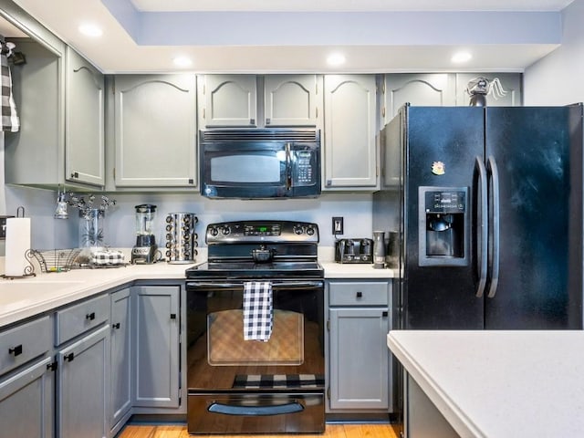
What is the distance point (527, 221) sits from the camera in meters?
1.90

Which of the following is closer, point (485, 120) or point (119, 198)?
point (485, 120)

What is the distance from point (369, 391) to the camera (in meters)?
2.13

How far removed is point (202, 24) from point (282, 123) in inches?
29.0

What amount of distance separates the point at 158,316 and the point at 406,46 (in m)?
2.11

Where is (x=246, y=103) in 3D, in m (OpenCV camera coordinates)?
(-0.30, -0.76, 2.43)

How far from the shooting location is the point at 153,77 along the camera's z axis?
244 cm

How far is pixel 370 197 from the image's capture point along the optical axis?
2.71 meters

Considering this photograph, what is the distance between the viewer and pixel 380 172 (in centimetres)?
239

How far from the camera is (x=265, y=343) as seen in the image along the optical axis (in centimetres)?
208

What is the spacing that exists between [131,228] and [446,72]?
245 cm

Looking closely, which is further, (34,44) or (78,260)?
(78,260)

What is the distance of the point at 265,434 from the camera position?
6.75 ft

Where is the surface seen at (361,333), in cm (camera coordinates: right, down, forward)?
(40, 66, 213)

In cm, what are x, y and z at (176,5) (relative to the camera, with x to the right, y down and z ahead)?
(-64, -119, 205)

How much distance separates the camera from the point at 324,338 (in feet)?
6.90

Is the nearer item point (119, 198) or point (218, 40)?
point (218, 40)

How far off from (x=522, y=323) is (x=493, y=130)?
1011 mm

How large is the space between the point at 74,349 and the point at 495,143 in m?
2.20

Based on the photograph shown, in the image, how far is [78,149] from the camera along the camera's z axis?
215cm

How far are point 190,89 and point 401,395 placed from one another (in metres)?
2.26
